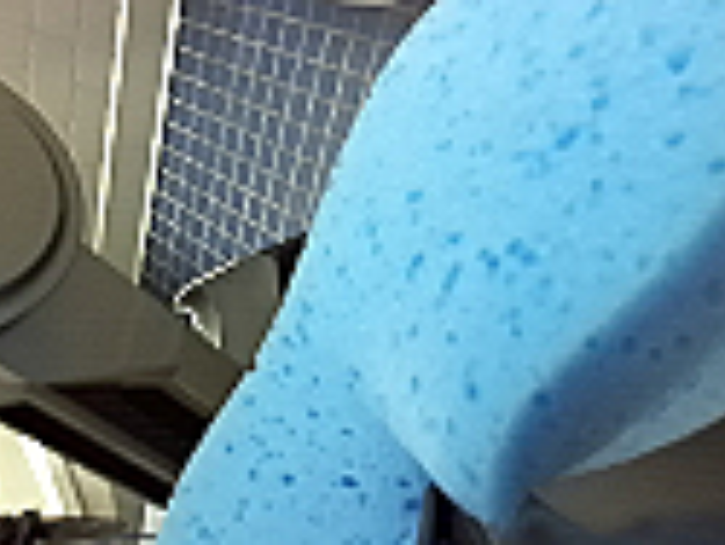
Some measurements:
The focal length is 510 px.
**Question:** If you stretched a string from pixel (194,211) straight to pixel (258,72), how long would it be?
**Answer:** 330 mm

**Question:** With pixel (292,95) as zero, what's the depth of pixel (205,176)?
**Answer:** 178 mm

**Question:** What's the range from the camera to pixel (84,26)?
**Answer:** 961 mm

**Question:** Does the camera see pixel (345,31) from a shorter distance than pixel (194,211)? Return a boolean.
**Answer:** true

